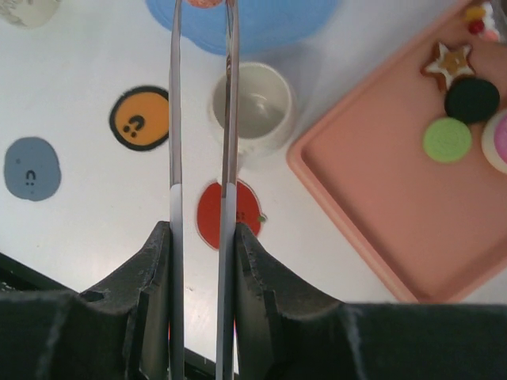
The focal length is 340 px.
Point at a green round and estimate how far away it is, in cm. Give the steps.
Position in the image: (447, 138)
Edges: (447, 118), (447, 162)
Size in the image = 162 − 118 = 44 px
Physical size ≈ 4.6 cm
Distance from the camera = focal length × physical size / size in the image = 340 × 4.6 / 44 = 35.5 cm
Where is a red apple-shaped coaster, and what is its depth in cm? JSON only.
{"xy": [257, 219], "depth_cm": 40.4}
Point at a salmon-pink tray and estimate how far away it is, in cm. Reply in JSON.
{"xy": [438, 222], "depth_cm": 36.1}
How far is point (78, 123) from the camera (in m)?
0.45
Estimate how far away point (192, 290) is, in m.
0.42
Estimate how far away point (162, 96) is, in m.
0.43
